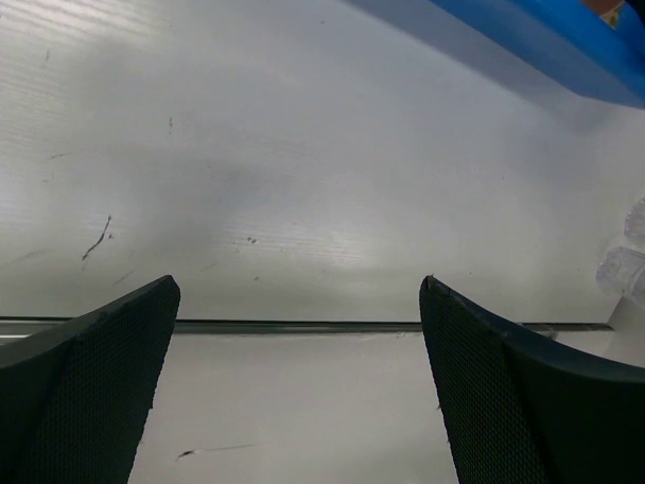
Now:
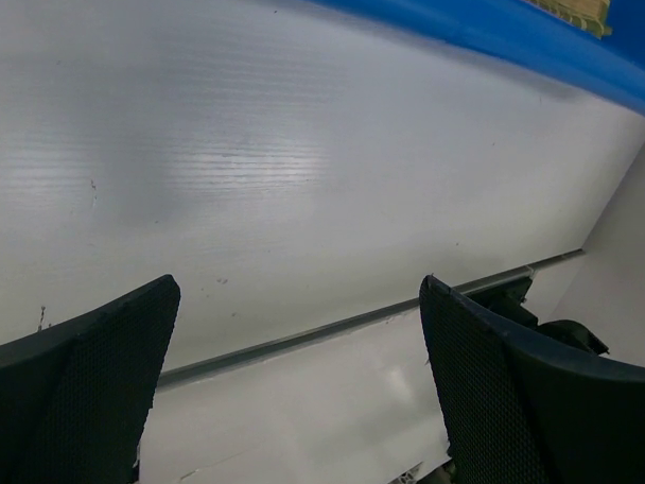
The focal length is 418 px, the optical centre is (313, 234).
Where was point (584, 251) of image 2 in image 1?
[610, 327]
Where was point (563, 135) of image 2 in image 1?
[574, 187]
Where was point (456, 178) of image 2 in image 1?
[469, 202]
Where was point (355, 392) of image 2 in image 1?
[362, 416]
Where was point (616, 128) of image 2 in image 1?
[630, 196]
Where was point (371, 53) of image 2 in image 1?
[396, 69]
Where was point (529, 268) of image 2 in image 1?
[550, 327]
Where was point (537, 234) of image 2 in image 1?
[555, 289]
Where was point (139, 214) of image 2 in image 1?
[200, 155]
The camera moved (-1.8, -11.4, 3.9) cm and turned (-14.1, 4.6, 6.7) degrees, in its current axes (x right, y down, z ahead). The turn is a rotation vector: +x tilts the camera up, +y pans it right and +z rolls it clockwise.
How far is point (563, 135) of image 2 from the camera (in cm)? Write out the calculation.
Match in image 1: (574, 187)
Lens distortion: small
Without the rotation = (574, 187) rotated by (14.1, -4.6, -6.7) degrees = (532, 53)
Disparity in y = 53 - 135 = -82 px
Pixels from centre = 53 - 234 = -181 px
Depth = (focal length * move down - pixels from centre * move ahead) / disparity = (418 * (-11.4) - (-181) * 3.9) / (-82) = (-4765.2 - (-705.9)) / (-82) = -4059.3 / (-82) = 49.5 cm
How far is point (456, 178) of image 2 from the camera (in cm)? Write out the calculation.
Match in image 1: (469, 202)
Lens distortion: small
Without the rotation = (469, 202) rotated by (14.1, -4.6, -6.7) degrees = (428, 80)
Disparity in y = 80 - 178 = -98 px
Pixels from centre = 80 - 234 = -154 px
Depth = (focal length * move down - pixels from centre * move ahead) / disparity = (418 * (-11.4) - (-154) * 3.9) / (-98) = (-4765.2 - (-600.6)) / (-98) = -4164.6 / (-98) = 42.5 cm
